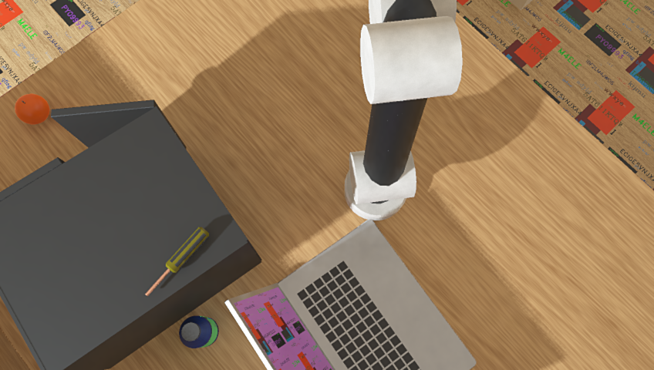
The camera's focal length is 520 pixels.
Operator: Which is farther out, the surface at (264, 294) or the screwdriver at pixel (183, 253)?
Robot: The surface at (264, 294)
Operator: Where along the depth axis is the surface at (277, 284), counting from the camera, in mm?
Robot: 994 millimetres
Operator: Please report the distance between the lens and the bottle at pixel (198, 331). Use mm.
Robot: 873 millimetres
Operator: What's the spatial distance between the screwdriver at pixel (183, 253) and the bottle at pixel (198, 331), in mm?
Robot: 178 millimetres
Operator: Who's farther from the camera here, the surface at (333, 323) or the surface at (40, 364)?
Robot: The surface at (333, 323)
